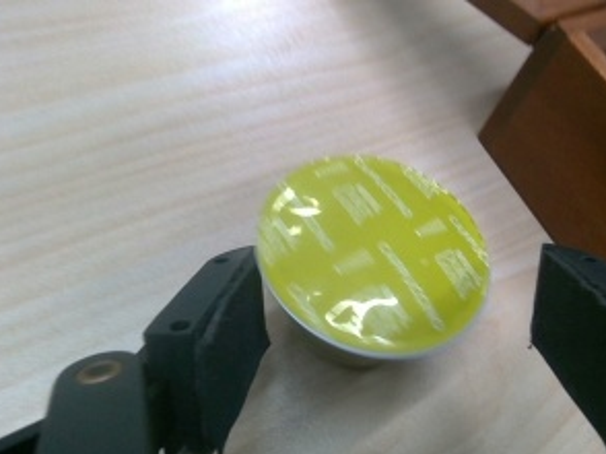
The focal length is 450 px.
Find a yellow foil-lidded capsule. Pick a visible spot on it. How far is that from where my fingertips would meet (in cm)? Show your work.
Where the fingertips would meet: pixel (394, 277), depth ≈ 11.4 cm
Yellow foil-lidded capsule: pixel (374, 265), depth ≈ 9.9 cm
Forward = object depth - fingertip depth = 9.9 - 11.4 = -1.5 cm
Right of the fingertips ≈ -0.6 cm
Down from the fingertips ≈ -0.4 cm
Distance = √(forward² + right² + down²) = √((-1.5)² + (-0.6)² + (-0.4)²) = 1.7 cm
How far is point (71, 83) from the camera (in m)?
0.14
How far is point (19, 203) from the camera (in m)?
0.12
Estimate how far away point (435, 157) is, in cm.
16.1
